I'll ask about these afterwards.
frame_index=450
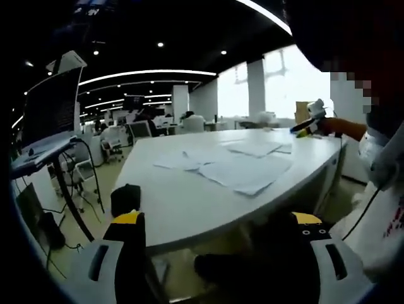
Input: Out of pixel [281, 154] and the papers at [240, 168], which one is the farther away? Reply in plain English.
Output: As for pixel [281, 154] and the papers at [240, 168], the farther away is pixel [281, 154].
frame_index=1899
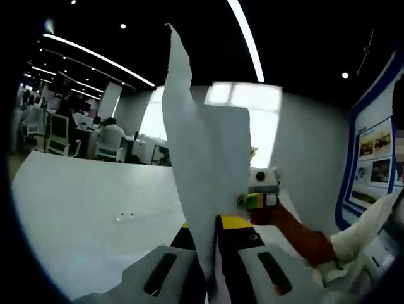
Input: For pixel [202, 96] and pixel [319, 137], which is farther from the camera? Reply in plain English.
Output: Ranking pixel [202, 96] and pixel [319, 137] by depth, the farther comes out as pixel [202, 96].
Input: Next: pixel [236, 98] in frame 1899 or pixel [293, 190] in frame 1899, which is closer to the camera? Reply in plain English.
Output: Between pixel [236, 98] in frame 1899 and pixel [293, 190] in frame 1899, the one closer to the camera is pixel [293, 190] in frame 1899.
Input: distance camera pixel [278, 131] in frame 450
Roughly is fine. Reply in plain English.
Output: Pixel [278, 131] in frame 450 is at a depth of 1.4m.
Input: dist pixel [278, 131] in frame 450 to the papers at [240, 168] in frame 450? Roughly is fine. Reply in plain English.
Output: The 3D distance between pixel [278, 131] in frame 450 and the papers at [240, 168] in frame 450 comes to 1.3m.
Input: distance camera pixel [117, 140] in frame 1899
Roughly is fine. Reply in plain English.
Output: The picture puts pixel [117, 140] in frame 1899 at a depth of 2.0m.
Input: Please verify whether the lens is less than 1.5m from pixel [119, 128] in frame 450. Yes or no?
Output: No.
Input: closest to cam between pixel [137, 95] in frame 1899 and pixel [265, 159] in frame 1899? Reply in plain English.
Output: The nearer to the camera, of pixel [137, 95] in frame 1899 and pixel [265, 159] in frame 1899, is pixel [265, 159] in frame 1899.
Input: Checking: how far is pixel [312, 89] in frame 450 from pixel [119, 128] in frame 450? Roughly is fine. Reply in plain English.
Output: Straight-line distance, pixel [312, 89] in frame 450 to pixel [119, 128] in frame 450: 4.8m.
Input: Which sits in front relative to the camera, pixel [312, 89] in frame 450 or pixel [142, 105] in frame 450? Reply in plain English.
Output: Of pixel [312, 89] in frame 450 and pixel [142, 105] in frame 450, the shallower in depth is pixel [312, 89] in frame 450.
